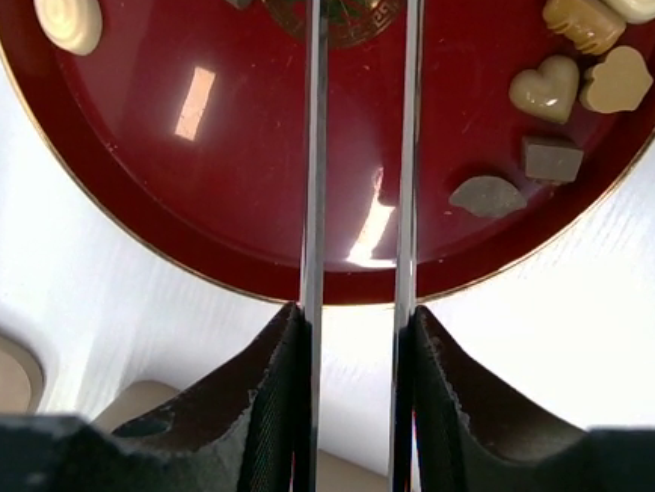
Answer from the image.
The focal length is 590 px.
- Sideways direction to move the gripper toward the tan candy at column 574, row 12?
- right
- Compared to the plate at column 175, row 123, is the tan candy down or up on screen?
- up
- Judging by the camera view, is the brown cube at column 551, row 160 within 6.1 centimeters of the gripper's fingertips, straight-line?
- no
